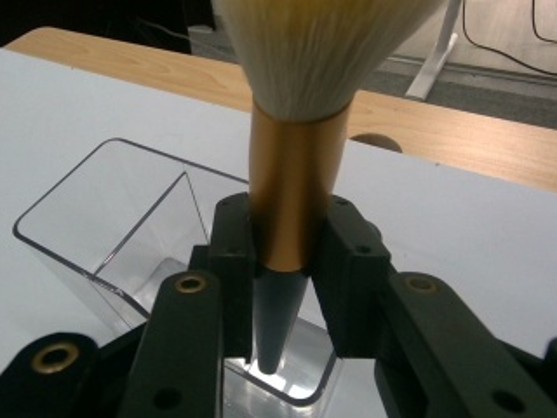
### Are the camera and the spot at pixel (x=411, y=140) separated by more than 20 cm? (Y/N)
Y

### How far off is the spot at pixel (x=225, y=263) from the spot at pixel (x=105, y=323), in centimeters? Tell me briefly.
About 15.6 cm.

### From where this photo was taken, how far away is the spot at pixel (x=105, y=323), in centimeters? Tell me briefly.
About 19.8 cm from the camera.

